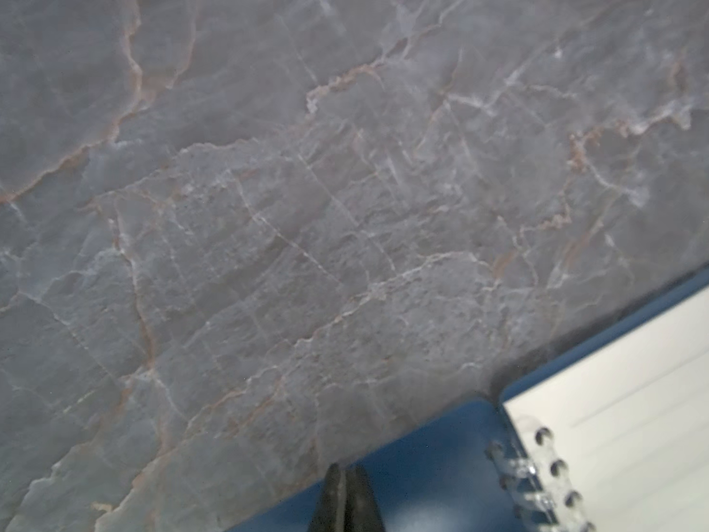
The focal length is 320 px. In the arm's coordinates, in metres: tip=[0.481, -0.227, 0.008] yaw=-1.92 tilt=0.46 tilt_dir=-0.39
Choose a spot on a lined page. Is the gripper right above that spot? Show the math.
Lined page: at (675, 418)
Going straight down, the gripper lands at: (347, 471)
Gap right in the image ≈ 0.099 m
Gap up in the image ≈ 0.015 m
Image right, in the arm's axes = (cos(yaw), sin(yaw)) = (cos(-1.92), sin(-1.92)) = (-0.342, -0.940)
Image up, in the arm's axes = (-sin(yaw), cos(yaw)) = (0.940, -0.342)
Move = gap right · image right + gap up · image up = 0.099 · (-0.342, -0.940) + 0.015 · (0.940, -0.342) = (-0.020, -0.098) m
New position = tip + move = (0.481, -0.227) + (-0.020, -0.098) = (0.461, -0.325) m
Length of the move = √((-0.020)² + (-0.098)²) = 0.100 m
Lined up (within 0.02 m)? 0.100 ≥ 0.02, so no
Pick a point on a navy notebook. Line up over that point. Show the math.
Navy notebook: at (634, 464)
Going straight down, the gripper lands at: (347, 471)
Gap right in the image ≈ 0.087 m
Gap up in the image ≈ 0.002 m
Image right, in the arm's axes = (cos(yaw), sin(yaw)) = (cos(-1.92), sin(-1.92)) = (-0.342, -0.940)
Image up, in the arm's axes = (-sin(yaw), cos(yaw)) = (0.940, -0.342)
Move = gap right · image right + gap up · image up = 0.087 · (-0.342, -0.940) + 0.002 · (0.940, -0.342) = (-0.028, -0.082) m
New position = tip + move = (0.481, -0.227) + (-0.028, -0.082) = (0.453, -0.309) m
Length of the move = √((-0.028)² + (-0.082)²) = 0.087 m
Lined up to begin with (within 0.02 m)? 0.087 ≥ 0.02, so no
